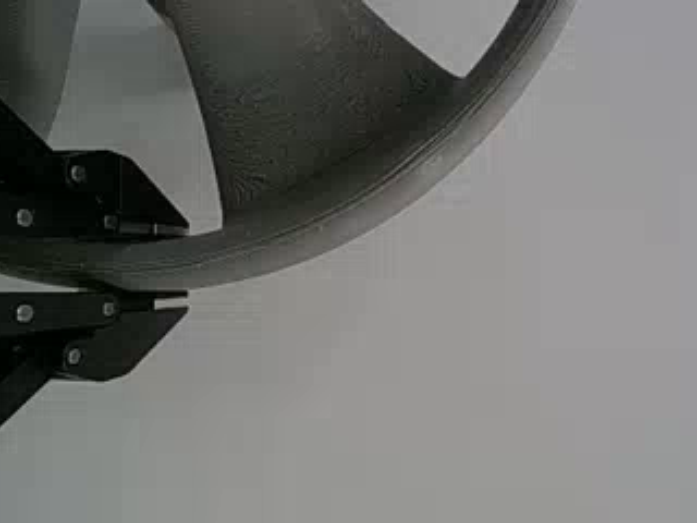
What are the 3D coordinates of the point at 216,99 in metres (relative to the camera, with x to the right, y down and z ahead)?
(-0.038, -0.047, 0.140)

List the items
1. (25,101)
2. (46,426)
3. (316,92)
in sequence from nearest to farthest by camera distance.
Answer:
(316,92), (25,101), (46,426)

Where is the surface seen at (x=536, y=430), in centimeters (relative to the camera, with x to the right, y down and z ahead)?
(10.5, 9.5, 25.5)

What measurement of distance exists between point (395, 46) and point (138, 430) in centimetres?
24.9

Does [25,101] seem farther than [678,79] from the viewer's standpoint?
No

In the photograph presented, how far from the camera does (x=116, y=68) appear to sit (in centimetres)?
29.0

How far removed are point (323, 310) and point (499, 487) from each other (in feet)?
0.458

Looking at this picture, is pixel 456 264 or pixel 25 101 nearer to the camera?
pixel 25 101

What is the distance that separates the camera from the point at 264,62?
13.8 cm

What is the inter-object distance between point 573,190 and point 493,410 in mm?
133

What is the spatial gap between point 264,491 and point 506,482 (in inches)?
5.35

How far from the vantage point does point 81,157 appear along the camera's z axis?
0.117 meters

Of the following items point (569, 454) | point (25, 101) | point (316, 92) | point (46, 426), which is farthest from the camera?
point (46, 426)

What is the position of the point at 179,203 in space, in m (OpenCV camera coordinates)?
(-0.098, -0.034, 0.280)

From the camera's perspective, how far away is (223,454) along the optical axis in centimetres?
26.9

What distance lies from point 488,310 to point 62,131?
0.895ft

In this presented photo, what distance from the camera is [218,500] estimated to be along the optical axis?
0.268m

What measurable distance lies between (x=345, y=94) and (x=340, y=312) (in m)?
0.153

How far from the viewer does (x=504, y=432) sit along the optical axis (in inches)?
10.11

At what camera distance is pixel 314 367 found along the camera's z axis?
0.878 feet

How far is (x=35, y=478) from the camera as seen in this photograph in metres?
0.277

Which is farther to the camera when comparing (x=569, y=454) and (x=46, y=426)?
(x=46, y=426)

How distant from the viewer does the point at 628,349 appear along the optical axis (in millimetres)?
253
